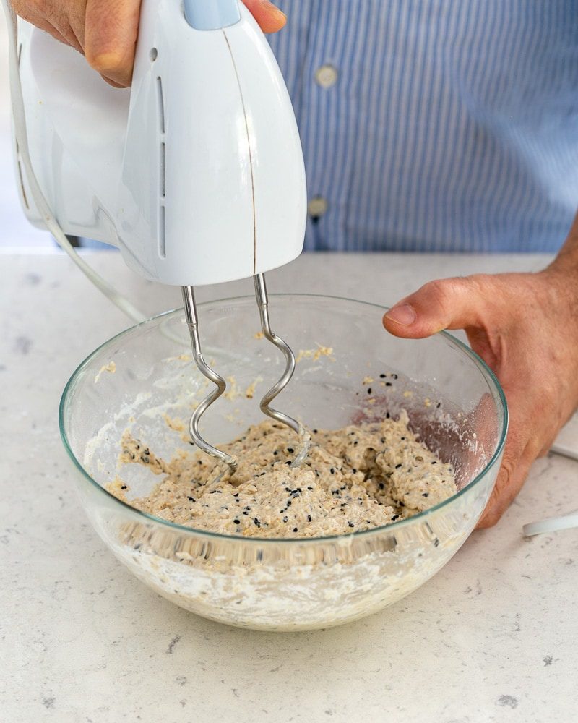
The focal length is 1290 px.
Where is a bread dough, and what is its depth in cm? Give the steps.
Location: (300, 493)
Edges: (112, 490), (453, 473)
Size in the image = √((453 − 112)² + (490 − 473)²) = 341 px
Physical size ≈ 19.7 cm
Distance = focal length × physical size / size in the image = 1290 × 19.7 / 341 = 74.5 cm
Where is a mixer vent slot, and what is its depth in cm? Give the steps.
Location: (161, 170)
Edges: (158, 76), (162, 258)
Size in the image = √((162 − 158)² + (258 − 76)²) = 182 px
Physical size ≈ 8.8 cm
Distance = focal length × physical size / size in the image = 1290 × 8.8 / 182 = 62.4 cm
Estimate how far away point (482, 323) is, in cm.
82.1
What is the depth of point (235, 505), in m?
0.70
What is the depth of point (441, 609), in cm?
71.4
